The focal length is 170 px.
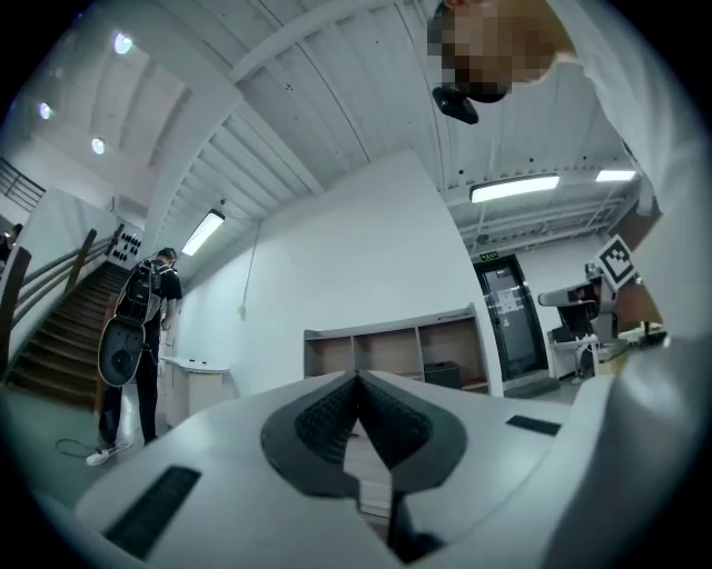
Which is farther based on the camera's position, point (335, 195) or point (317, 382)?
point (335, 195)

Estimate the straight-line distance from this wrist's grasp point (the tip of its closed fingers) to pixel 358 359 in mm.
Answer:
755

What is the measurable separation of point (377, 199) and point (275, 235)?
1.218 metres

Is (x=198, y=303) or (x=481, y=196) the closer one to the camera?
(x=481, y=196)

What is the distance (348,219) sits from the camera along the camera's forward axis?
4.319ft

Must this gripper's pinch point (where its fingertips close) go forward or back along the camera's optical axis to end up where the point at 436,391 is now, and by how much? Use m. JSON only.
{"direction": "back", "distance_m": 0.034}

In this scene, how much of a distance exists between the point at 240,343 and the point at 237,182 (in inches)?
72.12

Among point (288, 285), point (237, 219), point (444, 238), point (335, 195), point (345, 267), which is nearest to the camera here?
point (444, 238)

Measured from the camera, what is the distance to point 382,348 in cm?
85.4

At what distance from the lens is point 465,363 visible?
655 mm

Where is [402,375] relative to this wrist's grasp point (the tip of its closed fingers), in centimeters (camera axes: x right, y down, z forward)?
(22.2, 37.7, 62.5)

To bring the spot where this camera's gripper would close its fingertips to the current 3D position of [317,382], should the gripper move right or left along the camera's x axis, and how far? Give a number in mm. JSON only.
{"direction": "left", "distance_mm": 31}

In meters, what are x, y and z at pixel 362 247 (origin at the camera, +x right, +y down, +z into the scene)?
(0.055, -0.273, 1.155)

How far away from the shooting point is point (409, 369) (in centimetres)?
75.7

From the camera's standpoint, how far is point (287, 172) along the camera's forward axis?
1.595 m

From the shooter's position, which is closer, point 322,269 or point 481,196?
point 322,269

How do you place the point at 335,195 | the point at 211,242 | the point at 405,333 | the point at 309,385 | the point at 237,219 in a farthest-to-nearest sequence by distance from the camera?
the point at 211,242 > the point at 237,219 > the point at 335,195 > the point at 405,333 > the point at 309,385

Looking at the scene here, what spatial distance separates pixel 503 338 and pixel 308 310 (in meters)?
3.632

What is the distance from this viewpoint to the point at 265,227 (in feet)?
6.535

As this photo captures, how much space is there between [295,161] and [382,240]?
111.3 cm

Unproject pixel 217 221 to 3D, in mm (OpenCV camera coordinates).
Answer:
(-1593, -752, 1561)

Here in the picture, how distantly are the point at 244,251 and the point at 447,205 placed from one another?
2.755 metres

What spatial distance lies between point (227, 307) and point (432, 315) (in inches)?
86.99

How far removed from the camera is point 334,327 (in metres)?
1.041

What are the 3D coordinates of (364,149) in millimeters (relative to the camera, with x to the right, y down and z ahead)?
(100, -1364, 1394)

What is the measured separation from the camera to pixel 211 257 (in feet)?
8.875

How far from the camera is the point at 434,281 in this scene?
2.826 ft
